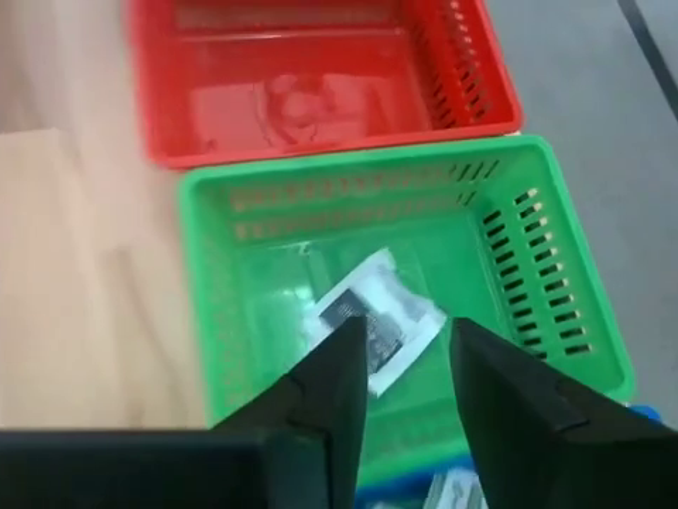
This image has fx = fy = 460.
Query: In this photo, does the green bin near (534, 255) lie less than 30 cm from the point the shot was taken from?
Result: Yes
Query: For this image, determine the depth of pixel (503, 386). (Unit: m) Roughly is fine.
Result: 0.07 m
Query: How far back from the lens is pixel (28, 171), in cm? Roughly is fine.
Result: 21 cm
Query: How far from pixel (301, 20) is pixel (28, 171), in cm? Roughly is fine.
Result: 15 cm
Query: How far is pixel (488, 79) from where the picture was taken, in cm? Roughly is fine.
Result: 21 cm
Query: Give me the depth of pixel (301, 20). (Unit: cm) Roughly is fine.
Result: 25 cm
